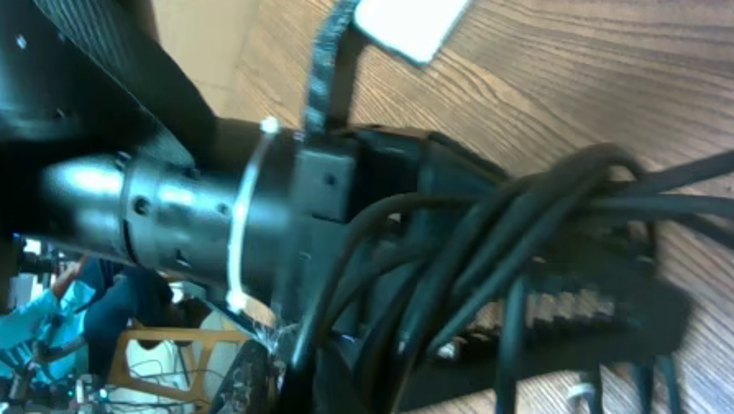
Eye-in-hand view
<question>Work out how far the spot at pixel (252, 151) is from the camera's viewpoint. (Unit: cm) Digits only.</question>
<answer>15.5</answer>
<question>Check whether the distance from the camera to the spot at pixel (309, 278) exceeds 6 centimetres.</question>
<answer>Yes.</answer>
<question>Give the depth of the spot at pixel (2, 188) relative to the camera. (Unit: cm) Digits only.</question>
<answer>15.9</answer>
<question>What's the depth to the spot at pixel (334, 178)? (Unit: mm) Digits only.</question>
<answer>129</answer>
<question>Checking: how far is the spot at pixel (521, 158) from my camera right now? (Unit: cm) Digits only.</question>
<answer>38.0</answer>
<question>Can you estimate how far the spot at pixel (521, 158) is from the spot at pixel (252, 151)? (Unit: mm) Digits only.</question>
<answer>265</answer>
